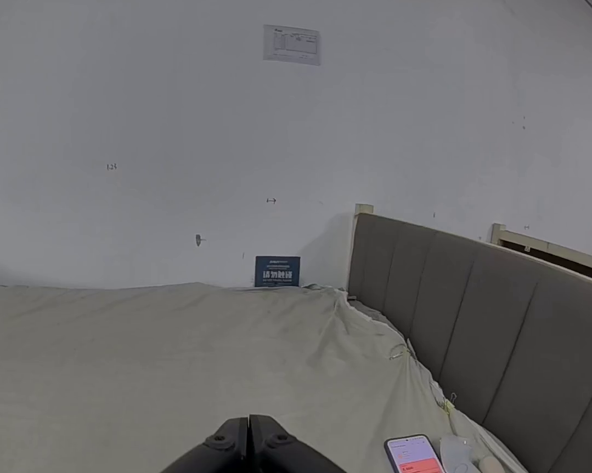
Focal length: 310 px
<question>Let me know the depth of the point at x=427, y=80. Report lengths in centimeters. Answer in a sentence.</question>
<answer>In camera coordinates, the point at x=427, y=80 has a depth of 123.7 cm.</answer>
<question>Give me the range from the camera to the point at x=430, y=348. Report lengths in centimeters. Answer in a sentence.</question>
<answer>The distance from the camera to the point at x=430, y=348 comes out to 62.3 cm.</answer>
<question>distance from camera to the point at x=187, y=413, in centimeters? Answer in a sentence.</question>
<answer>From the viewpoint of this photo, the point at x=187, y=413 is 43.7 cm away.</answer>
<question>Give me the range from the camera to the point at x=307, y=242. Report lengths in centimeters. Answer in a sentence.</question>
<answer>The point at x=307, y=242 appears at a camera distance of 123.1 cm.</answer>
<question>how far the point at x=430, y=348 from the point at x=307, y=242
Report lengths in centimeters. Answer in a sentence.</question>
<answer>In the real scene, the point at x=430, y=348 and the point at x=307, y=242 are separated by 69.4 cm, point to point.</answer>
